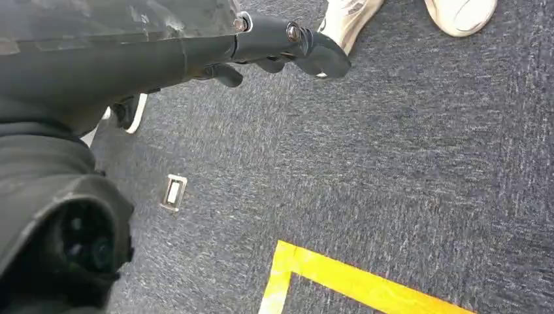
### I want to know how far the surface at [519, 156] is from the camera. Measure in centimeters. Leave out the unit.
52.0

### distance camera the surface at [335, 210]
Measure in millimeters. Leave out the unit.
698

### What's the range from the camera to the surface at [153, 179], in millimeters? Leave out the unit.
1203

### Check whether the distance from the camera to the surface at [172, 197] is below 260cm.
Yes

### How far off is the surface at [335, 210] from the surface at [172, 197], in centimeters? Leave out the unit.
68.2

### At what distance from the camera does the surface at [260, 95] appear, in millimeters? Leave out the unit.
953

